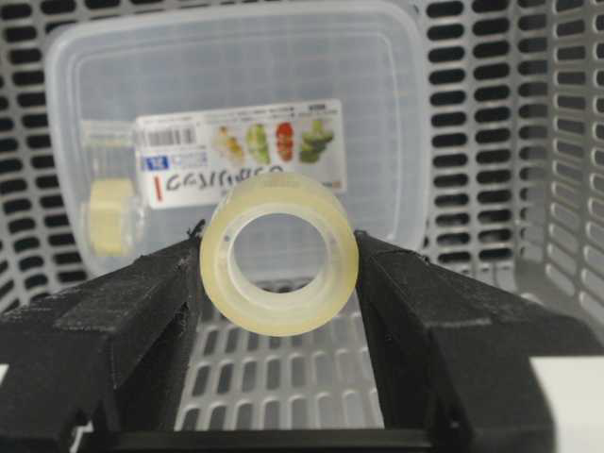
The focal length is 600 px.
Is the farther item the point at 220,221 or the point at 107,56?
the point at 107,56

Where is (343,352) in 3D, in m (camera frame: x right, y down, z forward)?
(0.033, 0.080, 0.369)

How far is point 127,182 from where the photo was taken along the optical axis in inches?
12.61

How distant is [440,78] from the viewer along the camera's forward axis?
0.405 m

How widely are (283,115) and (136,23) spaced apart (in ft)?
0.304

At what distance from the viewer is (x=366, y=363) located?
0.360 m

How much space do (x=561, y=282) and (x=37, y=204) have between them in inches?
14.37

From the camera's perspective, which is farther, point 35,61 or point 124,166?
point 35,61

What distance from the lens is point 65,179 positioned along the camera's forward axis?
33.8 cm

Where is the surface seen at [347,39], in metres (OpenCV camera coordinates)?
(0.031, -0.099, 0.322)

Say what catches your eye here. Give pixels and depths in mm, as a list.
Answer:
- printed label (236, 151): 338 mm
- cellophane tape (280, 319): 160 mm

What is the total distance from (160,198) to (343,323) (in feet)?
0.452

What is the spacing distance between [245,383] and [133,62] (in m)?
0.198

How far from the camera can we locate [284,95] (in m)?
0.330

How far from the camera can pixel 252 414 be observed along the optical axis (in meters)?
0.351

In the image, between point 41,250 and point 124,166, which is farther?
point 41,250

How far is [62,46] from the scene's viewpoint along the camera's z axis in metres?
0.321

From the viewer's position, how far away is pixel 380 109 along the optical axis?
1.088 feet
